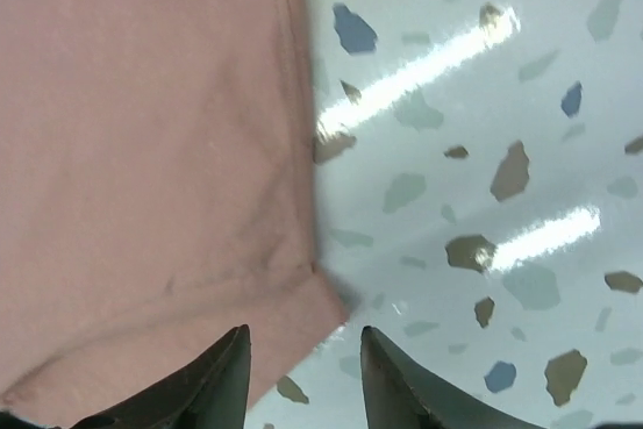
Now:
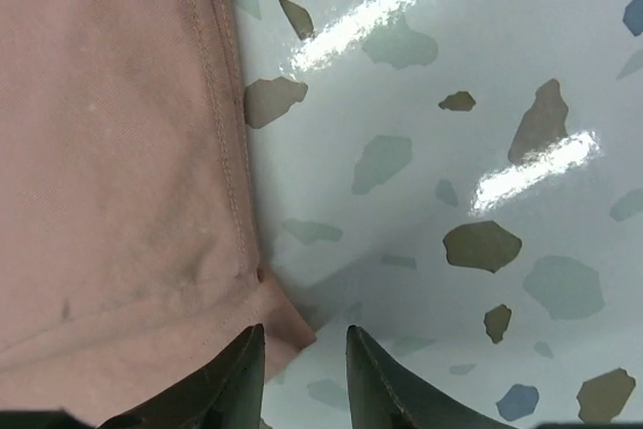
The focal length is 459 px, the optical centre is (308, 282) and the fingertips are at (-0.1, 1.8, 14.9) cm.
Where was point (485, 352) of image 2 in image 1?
[475, 335]
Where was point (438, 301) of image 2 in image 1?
[441, 293]
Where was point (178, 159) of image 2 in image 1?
[267, 181]
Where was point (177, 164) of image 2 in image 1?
[266, 184]
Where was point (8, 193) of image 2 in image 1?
[135, 201]
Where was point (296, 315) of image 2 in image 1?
[337, 300]
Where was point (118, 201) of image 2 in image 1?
[220, 207]
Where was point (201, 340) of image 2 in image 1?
[261, 318]
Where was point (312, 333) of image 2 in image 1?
[347, 314]
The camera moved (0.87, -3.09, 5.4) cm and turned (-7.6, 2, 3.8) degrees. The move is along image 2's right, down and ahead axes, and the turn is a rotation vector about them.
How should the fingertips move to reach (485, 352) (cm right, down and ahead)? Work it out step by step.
Match in image 1: (475, 335)
Lens distortion: small
Without the rotation = (475, 335) rotated by (7.6, -2, -3.8) degrees = (457, 263)
Shift in y = 263 - 352 = -89 px
Pixels from centre = 263 - 282 = -19 px
Depth = (focal length × move down - pixels from centre × move ahead) / shift = (459 × (-3.09) - (-19) × 5.4) / (-89) = (-1418.31 - (-102.6)) / (-89) = -1315.71 / (-89) = 14.8 cm
Right of the camera = (x - centre x) × depth / focal length = (485 - 308) × 14.8 / 459 = 5.7 cm
Down from the camera = (y - centre y) × depth / focal length = (352 - 282) × 14.8 / 459 = 2.3 cm
Offset = (right, down, depth) - fingertips = (5.7, 2.3, 14.8) - (-0.1, 1.8, 14.9) = (5.8, 0.5, -0.1) cm
If I closed now, would that point be between the fingertips? no
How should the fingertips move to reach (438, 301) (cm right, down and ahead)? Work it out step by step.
Match in image 1: (441, 293)
Lens distortion: small
Without the rotation = (441, 293) rotated by (7.6, -2, -3.8) degrees = (423, 224)
Shift in y = 224 - 301 = -77 px
Pixels from centre = 224 - 282 = -58 px
Depth = (focal length × move down - pixels from centre × move ahead) / shift = (459 × (-3.09) - (-58) × 5.4) / (-77) = (-1418.31 - (-313.2)) / (-77) = -1105.11 / (-77) = 14.4 cm
Right of the camera = (x - centre x) × depth / focal length = (438 - 308) × 14.4 / 459 = 4.1 cm
Down from the camera = (y - centre y) × depth / focal length = (301 - 282) × 14.4 / 459 = 0.6 cm
Offset = (right, down, depth) - fingertips = (4.1, 0.6, 14.4) - (-0.1, 1.8, 14.9) = (4.2, -1.2, -0.5) cm
If I closed now, would that point be between the fingertips? maybe
